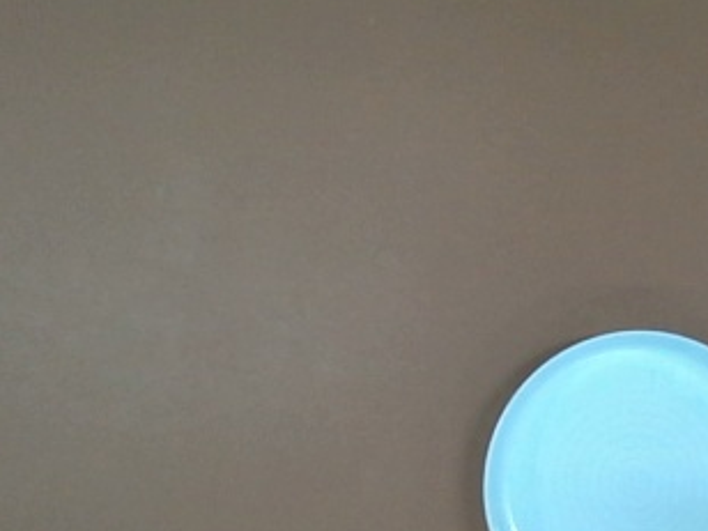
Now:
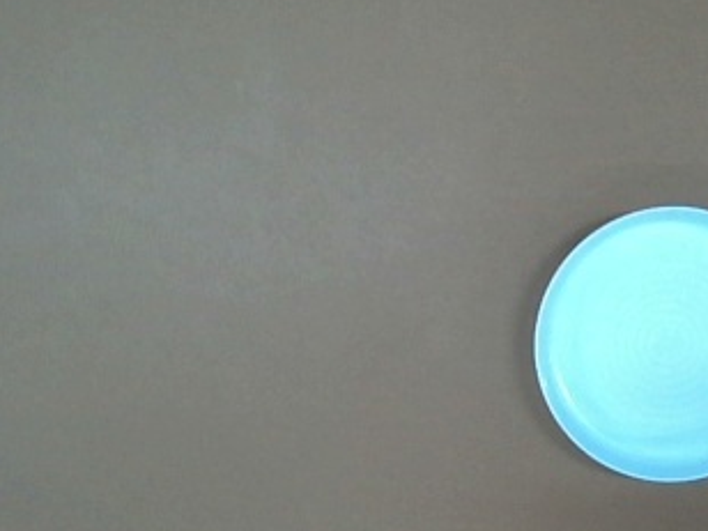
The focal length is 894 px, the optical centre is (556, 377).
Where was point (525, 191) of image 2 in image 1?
[475, 313]
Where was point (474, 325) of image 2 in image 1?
[416, 461]
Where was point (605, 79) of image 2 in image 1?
[565, 193]
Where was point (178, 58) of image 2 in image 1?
[94, 163]
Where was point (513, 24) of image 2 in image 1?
[466, 134]
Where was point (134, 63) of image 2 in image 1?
[44, 167]
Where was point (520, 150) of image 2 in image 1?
[471, 268]
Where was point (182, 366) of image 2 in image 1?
[76, 506]
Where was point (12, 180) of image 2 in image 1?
out of view
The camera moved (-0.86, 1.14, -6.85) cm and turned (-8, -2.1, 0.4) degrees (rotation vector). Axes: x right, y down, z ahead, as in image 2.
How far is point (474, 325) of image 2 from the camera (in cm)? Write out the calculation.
Match in image 1: (416, 461)
Lens distortion: small
Without the rotation = (416, 461) rotated by (8, 2.1, -0.4) degrees = (450, 337)
Parallax in x = 450 - 474 = -24 px
Pixels from centre = 450 - 556 = -106 px
Depth = (focal length · move right - pixels from centre · move ahead) / parallax = (894 · (-0.86) - (-106) · (-6.85)) / (-24) = (-768.84 - 726.1) / (-24) = -1494.94 / (-24) = 62.3 cm
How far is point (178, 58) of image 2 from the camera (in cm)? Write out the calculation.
Match in image 1: (94, 163)
Lens distortion: small
Without the rotation = (94, 163) rotated by (8, 2.1, -0.4) degrees = (114, 34)
Parallax in x = 114 - 178 = -64 px
Pixels from centre = 114 - 556 = -442 px
Depth = (focal length · move right - pixels from centre · move ahead) / parallax = (894 · (-0.86) - (-442) · (-6.85)) / (-64) = (-768.84 - 3027.7) / (-64) = -3796.54 / (-64) = 59.3 cm
